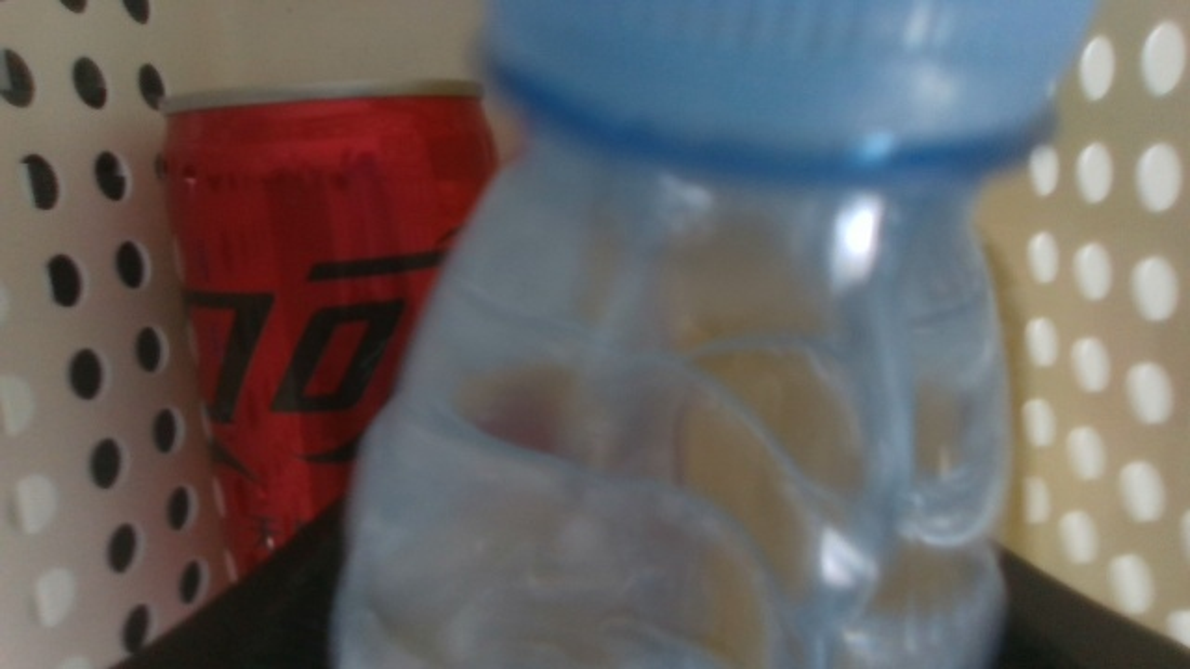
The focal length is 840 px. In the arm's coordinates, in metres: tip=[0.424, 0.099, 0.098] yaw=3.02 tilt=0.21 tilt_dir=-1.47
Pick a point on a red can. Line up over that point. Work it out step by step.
Red can: at (318, 354)
Going straight down, the gripper lands at: (622, 553)
Gap right in the image ≈ -0.061 m
Gap up in the image ≈ 0.021 m
Image right, in the arm's axes = (cos(yaw), sin(yaw)) = (cos(3.02), sin(3.02)) = (-0.993, 0.121)
Image up, in the arm's axes = (-sin(yaw), cos(yaw)) = (-0.121, -0.993)
Move = gap right × image right + gap up × image up = -0.061 × (-0.993, 0.121) + 0.021 × (-0.121, -0.993) = (0.058, -0.028) m
New position = tip + move = (0.424, 0.099) + (0.058, -0.028) = (0.482, 0.071) m
Distance to move = √(0.058² + (-0.028)²) = 0.064 m
Lined up to begin with (within 0.02 m)? 0.064 ≥ 0.02, so no
